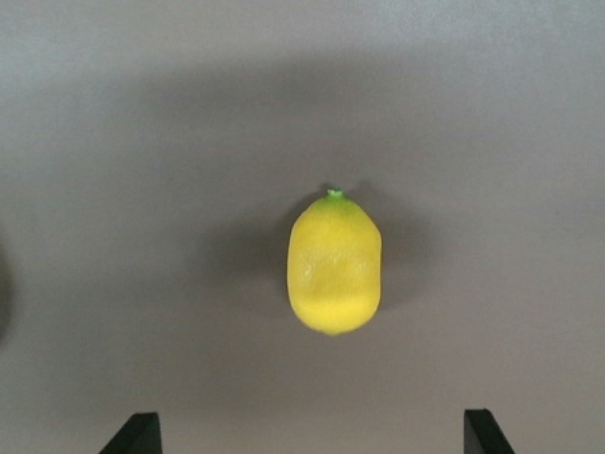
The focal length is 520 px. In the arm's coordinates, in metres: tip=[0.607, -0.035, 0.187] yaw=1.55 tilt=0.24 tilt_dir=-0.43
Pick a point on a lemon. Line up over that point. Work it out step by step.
Lemon: at (337, 244)
Where the gripper would land: (349, 252)
Gap right in the image ≈ -0.007 m
Gap up in the image ≈ 0.004 m
Image right, in the arm's axes = (cos(yaw), sin(yaw)) = (cos(1.55), sin(1.55)) = (0.021, 1.000)
Image up, in the arm's axes = (-sin(yaw), cos(yaw)) = (-1.000, 0.021)
Move = gap right × image right + gap up × image up = -0.007 × (0.021, 1.000) + 0.004 × (-1.000, 0.021) = (-0.004, -0.007) m
Target = tip + move = (0.607, -0.035) + (-0.004, -0.007) = (0.603, -0.042) m
Length of the move = √((-0.004)² + (-0.007)²) = 0.008 m
Lined up before the move (within 0.02 m)? 0.008 < 0.02, so yes
